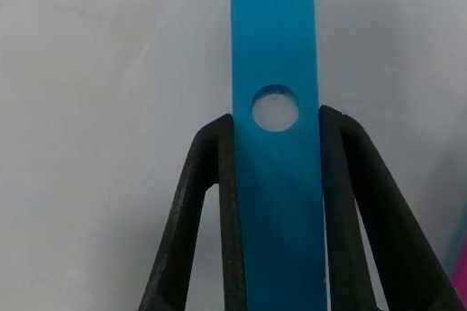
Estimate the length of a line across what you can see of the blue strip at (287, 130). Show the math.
Actual size ≈ 1.8 cm
Edges: (235, 133), (318, 129)
Size in the image = sqrt((318 - 235)^2 + (133 - 129)^2) = 83 px
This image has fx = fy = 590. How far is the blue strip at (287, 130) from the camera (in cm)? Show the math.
Depth = focal length * actual size / size in the image = 590 * 1.8 / 83 = 12.8 cm
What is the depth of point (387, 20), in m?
0.158
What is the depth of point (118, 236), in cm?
14.8
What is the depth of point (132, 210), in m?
0.149
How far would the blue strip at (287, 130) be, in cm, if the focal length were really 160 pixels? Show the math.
Depth = focal length * actual size / size in the image = 160 * 1.8 / 83 = 3.5 cm
